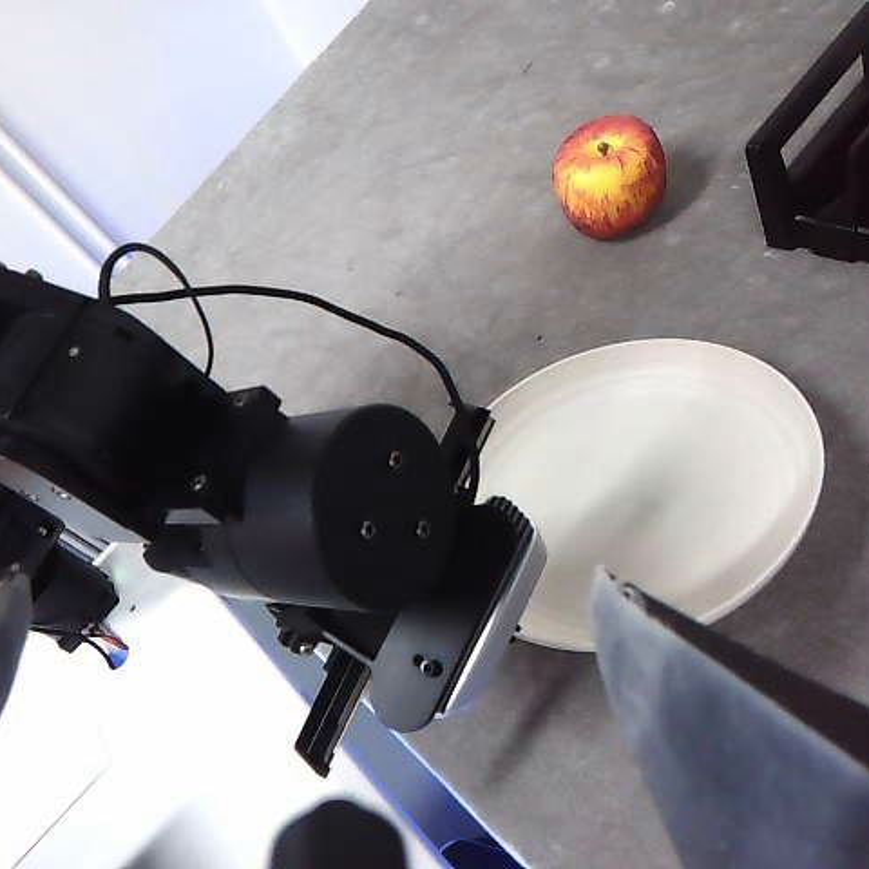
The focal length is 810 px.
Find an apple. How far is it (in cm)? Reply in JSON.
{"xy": [612, 174], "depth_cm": 51.6}
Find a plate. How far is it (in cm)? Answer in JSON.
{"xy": [678, 473], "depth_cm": 44.2}
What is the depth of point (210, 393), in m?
0.26
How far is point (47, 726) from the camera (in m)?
0.59
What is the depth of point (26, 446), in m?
0.23
